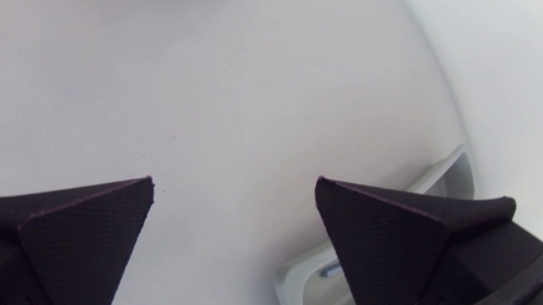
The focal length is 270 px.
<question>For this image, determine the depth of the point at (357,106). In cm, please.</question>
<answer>29.5</answer>
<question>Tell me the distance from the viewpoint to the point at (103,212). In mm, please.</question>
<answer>61</answer>
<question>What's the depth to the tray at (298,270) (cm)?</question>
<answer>17.0</answer>
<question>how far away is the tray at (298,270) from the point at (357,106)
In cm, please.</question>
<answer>19.7</answer>
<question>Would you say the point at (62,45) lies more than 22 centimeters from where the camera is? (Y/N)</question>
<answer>N</answer>
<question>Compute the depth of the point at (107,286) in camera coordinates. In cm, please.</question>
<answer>6.0</answer>
